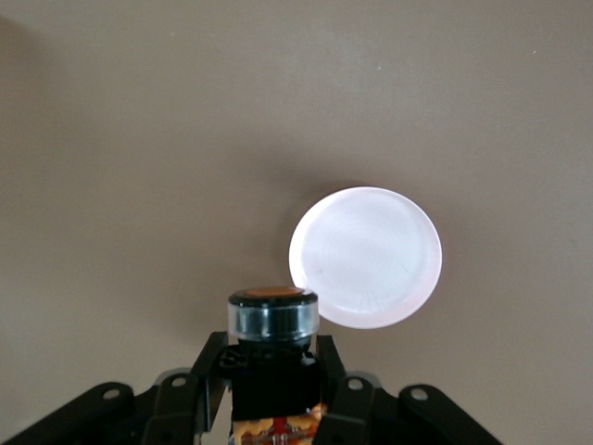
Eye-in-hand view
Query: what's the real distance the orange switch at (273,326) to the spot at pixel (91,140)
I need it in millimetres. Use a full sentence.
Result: Going straight from the orange switch at (273,326) to the spot at pixel (91,140) covers 439 millimetres.
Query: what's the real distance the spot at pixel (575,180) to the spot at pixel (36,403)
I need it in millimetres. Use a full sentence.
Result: Going straight from the spot at pixel (575,180) to the spot at pixel (36,403) covers 849 millimetres.
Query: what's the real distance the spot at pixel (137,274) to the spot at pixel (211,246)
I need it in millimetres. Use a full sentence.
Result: Going straight from the spot at pixel (137,274) to the spot at pixel (211,246) covers 121 millimetres.
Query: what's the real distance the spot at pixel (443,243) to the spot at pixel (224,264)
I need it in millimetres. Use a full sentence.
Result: Going straight from the spot at pixel (443,243) to the spot at pixel (224,264) covers 282 millimetres.
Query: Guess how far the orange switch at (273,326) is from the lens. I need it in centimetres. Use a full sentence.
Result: Relative to the camera, the orange switch at (273,326) sits at a depth of 13.2 centimetres.
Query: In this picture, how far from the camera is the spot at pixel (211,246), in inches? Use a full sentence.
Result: The distance between the lens and the spot at pixel (211,246) is 18.8 inches.
